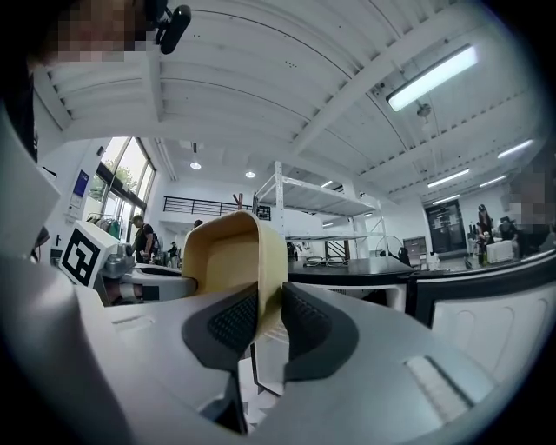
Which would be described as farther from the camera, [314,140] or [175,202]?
[175,202]

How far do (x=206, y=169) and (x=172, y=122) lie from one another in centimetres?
492.1

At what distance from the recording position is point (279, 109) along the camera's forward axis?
4.386 feet

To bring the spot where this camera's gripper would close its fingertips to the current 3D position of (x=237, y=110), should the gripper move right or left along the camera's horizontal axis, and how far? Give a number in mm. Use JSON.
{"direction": "left", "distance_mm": 476}

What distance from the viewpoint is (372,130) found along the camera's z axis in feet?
4.981

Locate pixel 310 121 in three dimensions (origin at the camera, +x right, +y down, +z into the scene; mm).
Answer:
(454, -1302, 1503)

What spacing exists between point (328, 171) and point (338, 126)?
2.768 feet

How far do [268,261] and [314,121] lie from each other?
6.355 ft

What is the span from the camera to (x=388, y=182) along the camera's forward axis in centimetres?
290.9

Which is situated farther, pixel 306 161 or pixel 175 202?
pixel 175 202

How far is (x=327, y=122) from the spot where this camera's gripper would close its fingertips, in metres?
1.839

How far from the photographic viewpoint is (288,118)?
148.1 centimetres

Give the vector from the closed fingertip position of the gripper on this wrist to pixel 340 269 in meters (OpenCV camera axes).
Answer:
(0.160, 0.073, 0.181)

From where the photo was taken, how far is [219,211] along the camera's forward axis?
21.221ft

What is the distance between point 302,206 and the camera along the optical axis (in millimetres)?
1728

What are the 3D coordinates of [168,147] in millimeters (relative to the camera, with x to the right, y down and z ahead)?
(-4166, -2707, 3802)

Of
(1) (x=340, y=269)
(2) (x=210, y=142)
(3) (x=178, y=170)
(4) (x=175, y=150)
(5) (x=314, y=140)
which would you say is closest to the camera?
(1) (x=340, y=269)

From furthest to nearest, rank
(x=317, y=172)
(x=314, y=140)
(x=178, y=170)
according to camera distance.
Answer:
(x=178, y=170), (x=317, y=172), (x=314, y=140)

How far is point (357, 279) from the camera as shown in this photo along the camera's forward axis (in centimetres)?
21.4

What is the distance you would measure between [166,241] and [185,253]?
7.841 meters

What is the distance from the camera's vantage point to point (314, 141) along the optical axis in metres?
1.877

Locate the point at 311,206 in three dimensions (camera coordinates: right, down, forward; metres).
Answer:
(0.467, -0.156, 1.730)

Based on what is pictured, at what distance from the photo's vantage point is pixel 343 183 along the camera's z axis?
2.595 metres

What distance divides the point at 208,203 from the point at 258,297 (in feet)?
23.628

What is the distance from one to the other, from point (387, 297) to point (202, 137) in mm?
2055

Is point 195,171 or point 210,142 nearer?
point 210,142

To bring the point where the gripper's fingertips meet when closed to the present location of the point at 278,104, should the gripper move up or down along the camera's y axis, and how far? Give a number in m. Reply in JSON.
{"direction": "up", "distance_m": 1.401}
